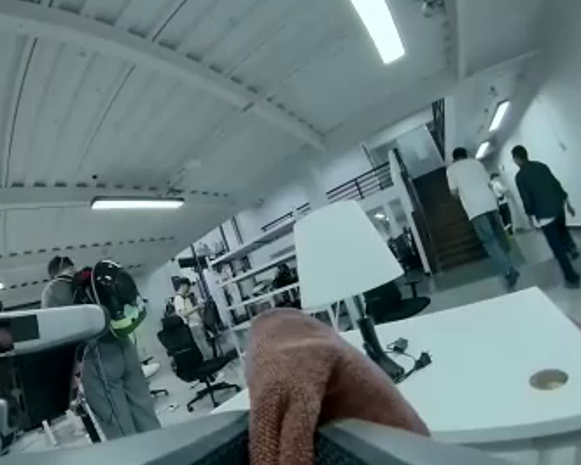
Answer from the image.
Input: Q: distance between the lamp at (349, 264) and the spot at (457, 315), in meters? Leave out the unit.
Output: 0.499
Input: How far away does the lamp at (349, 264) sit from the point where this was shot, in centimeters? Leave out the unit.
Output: 45.1
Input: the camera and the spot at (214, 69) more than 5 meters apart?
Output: No
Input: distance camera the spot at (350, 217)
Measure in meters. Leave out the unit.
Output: 0.491
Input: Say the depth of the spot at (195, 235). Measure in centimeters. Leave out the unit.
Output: 511.8
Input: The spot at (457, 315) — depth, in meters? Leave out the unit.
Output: 0.687
